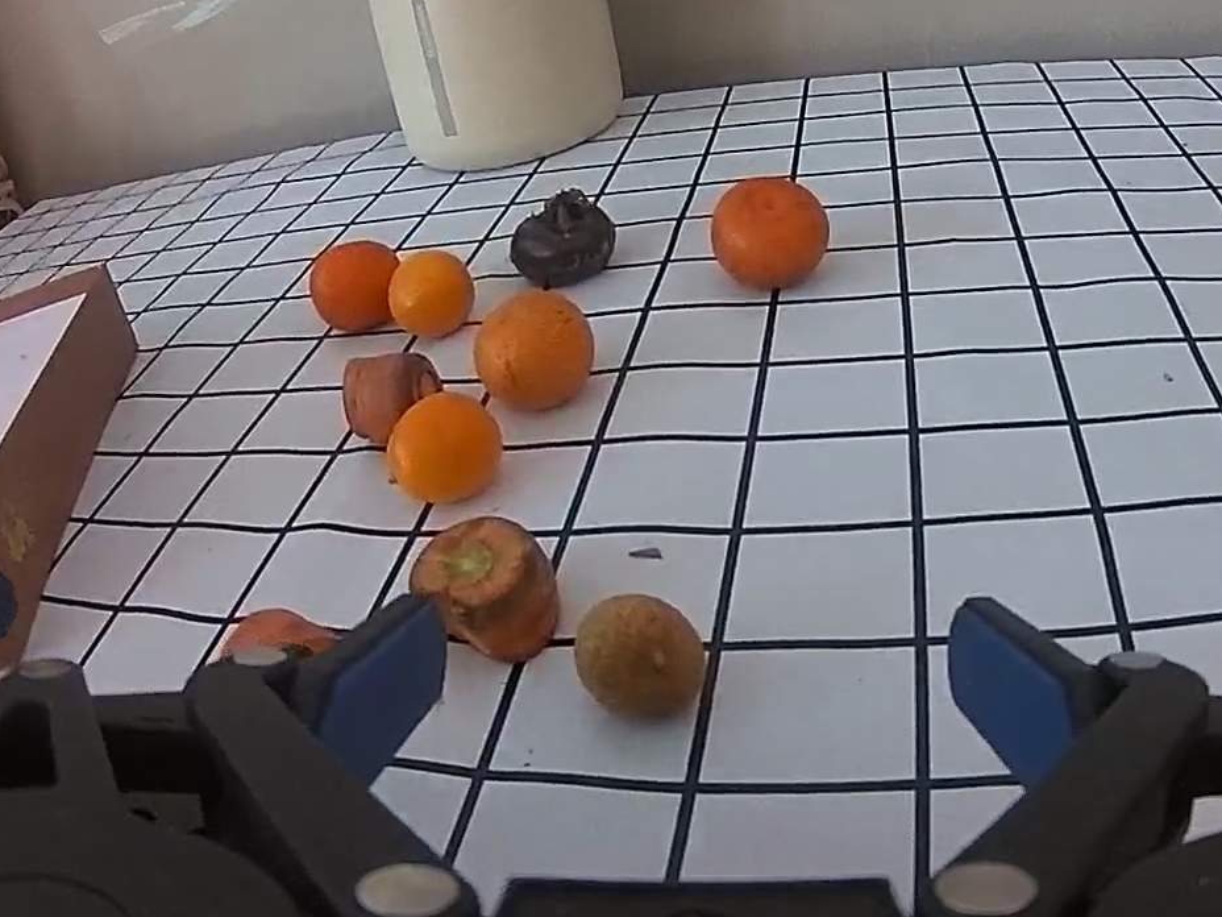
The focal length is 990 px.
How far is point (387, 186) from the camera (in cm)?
55.1
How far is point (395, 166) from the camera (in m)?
0.579
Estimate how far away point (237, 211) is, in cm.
56.6
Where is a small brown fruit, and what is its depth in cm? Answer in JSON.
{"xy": [640, 654], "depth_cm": 20.2}
